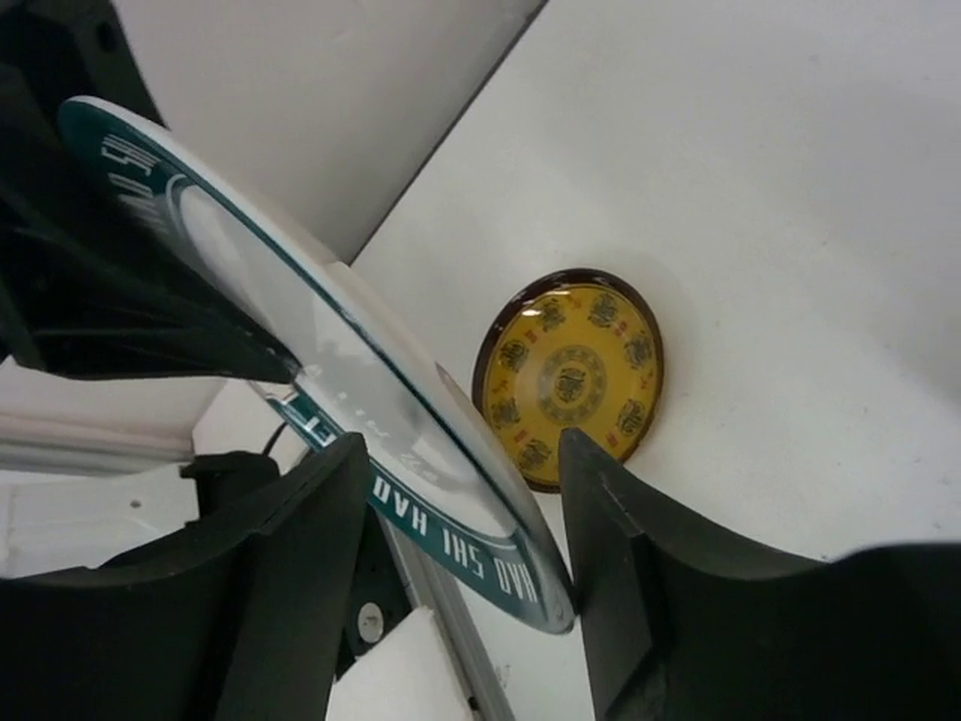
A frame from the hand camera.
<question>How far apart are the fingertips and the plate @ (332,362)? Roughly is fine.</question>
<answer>About 77 millimetres.</answer>
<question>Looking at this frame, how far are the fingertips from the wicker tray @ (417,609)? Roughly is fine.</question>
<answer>No wicker tray in view, so I can't say.</answer>
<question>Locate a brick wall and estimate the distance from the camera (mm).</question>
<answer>I don't see any brick wall in this image.</answer>
